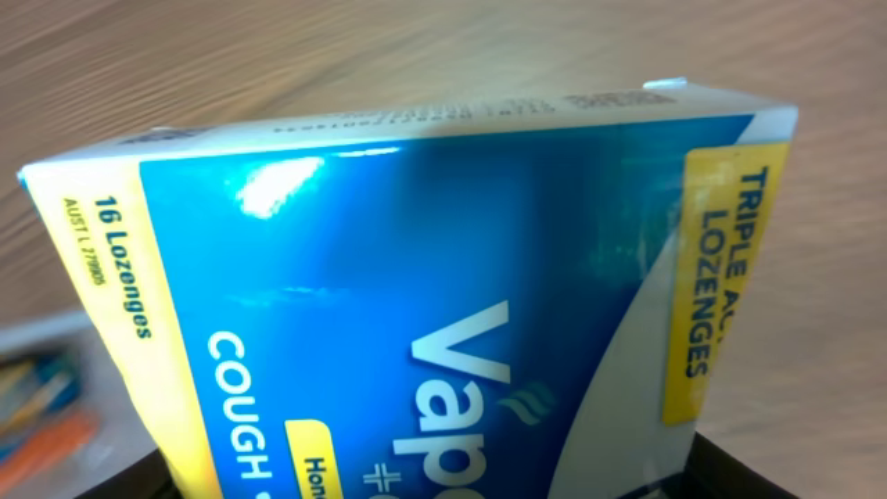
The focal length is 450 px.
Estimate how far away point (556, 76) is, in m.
0.265
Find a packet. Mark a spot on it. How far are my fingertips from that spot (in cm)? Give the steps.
Where the fingertips would meet: at (438, 412), depth ≈ 9.5 cm
Packet: at (410, 295), depth ≈ 5.5 cm
Ahead = object depth - fingertip depth = 5.5 - 9.5 = -4.0 cm
Right of the fingertips ≈ -0.3 cm
Down from the fingertips ≈ -2.9 cm
Total distance = √(ahead² + right² + down²) = √((-4.0)² + (-0.3)² + (-2.9)²) = 4.9 cm
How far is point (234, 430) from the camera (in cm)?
6.2
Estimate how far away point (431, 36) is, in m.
0.274
